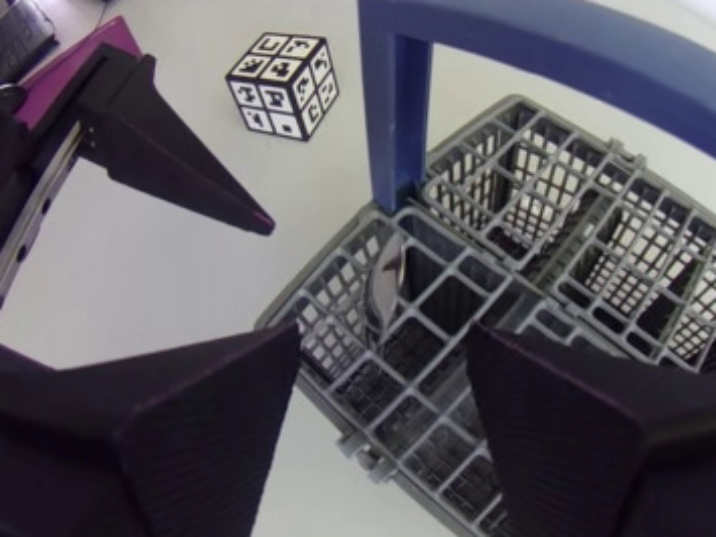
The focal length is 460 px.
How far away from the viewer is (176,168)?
15.2cm

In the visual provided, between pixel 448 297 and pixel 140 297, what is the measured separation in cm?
24.4

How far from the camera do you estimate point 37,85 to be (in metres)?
0.495

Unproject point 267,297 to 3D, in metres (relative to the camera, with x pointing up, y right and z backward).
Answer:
(-0.019, -0.058, -0.292)

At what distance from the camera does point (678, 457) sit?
0.121 ft

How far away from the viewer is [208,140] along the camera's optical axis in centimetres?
37.1

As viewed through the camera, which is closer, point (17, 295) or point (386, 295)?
point (386, 295)

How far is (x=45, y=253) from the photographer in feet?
1.133

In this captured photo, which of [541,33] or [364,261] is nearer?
[541,33]

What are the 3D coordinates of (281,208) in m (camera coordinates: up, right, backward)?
(0.042, -0.055, -0.323)

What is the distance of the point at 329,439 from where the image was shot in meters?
0.245

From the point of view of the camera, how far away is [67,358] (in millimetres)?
293

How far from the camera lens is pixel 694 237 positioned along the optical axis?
14.3cm

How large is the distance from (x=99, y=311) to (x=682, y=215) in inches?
14.30

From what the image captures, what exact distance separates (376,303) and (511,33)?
93 millimetres

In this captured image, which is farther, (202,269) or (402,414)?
(202,269)

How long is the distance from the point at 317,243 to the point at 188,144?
0.159 meters

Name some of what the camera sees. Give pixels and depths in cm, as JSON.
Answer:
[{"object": "marker cube", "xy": [283, 83], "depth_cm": 30.2}]
